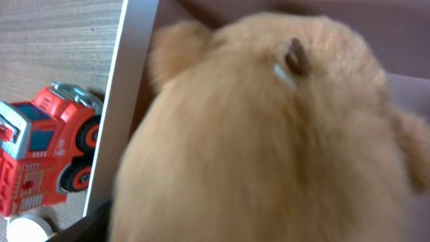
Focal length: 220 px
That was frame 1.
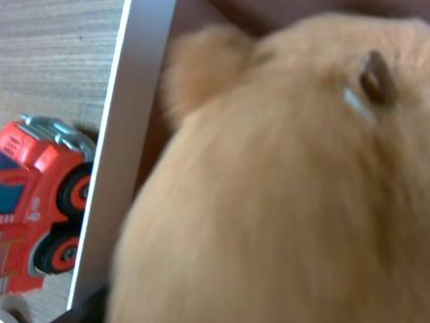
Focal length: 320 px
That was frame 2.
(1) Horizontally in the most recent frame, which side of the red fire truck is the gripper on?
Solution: right
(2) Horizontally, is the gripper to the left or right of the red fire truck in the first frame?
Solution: right
